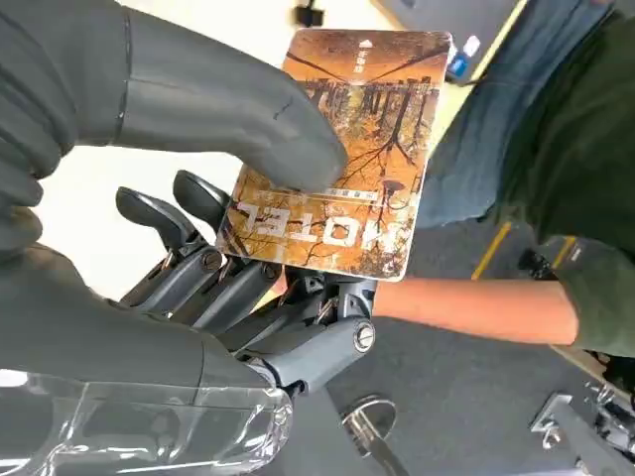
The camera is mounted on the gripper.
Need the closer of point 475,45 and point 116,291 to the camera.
Point 116,291.
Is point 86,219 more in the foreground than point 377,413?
Yes.
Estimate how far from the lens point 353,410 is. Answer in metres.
~1.78 m.
